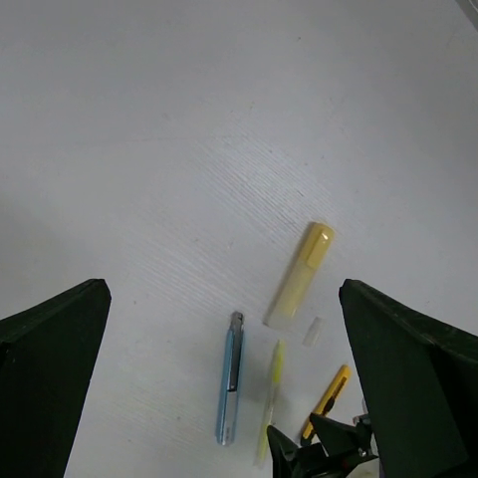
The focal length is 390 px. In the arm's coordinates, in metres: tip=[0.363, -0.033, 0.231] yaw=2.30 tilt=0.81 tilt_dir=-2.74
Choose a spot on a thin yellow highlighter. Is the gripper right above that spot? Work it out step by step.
Thin yellow highlighter: at (313, 251)
Going straight down, the gripper lands at: (156, 233)
Offset right in the image ≈ 0.153 m
Offset up in the image ≈ -0.023 m
Image right, in the arm's axes = (cos(yaw), sin(yaw)) = (cos(2.30), sin(2.30)) = (-0.666, 0.746)
Image up, in the arm's axes = (-sin(yaw), cos(yaw)) = (-0.746, -0.666)
Move = offset right × image right + offset up × image up = 0.153 × (-0.666, 0.746) + (-0.023) × (-0.746, -0.666) = (-0.085, 0.129) m
New position = tip + move = (0.363, -0.033) + (-0.085, 0.129) = (0.278, 0.096) m
Distance to move = √((-0.085)² + 0.129²) = 0.154 m
Lined up (within 0.02 m)? 0.154 ≥ 0.02, so no
